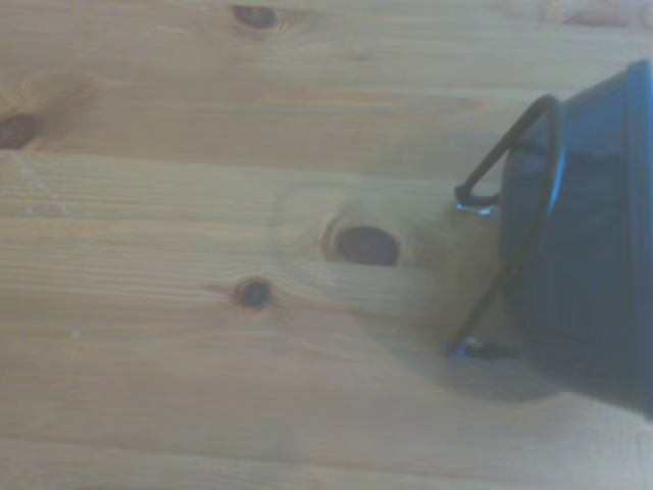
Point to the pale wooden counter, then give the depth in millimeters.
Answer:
(205, 306), 299 millimeters

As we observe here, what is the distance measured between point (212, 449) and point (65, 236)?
12.6cm

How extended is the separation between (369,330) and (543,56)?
175 millimetres

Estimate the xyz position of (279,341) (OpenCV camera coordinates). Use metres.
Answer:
(-0.021, 0.044, 0.294)

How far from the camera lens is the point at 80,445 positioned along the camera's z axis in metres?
0.280

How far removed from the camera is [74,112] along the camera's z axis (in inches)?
12.89

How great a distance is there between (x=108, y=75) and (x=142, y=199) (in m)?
0.074

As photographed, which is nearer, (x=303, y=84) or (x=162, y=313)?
(x=162, y=313)

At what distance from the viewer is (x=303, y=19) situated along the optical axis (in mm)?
343

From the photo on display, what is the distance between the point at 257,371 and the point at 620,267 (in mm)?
166

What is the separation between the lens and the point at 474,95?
0.331 metres

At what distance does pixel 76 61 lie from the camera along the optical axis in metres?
0.336

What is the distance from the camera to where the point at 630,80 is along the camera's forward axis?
20.4cm

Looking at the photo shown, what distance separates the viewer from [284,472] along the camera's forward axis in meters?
0.278

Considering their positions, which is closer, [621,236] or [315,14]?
[621,236]

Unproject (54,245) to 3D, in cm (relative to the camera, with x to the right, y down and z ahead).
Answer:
(-13.1, -0.1, 30.7)

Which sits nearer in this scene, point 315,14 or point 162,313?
point 162,313

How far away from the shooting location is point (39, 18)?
0.343m

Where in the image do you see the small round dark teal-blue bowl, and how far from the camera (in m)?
(592,245), 0.191 m

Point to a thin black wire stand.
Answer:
(555, 163)
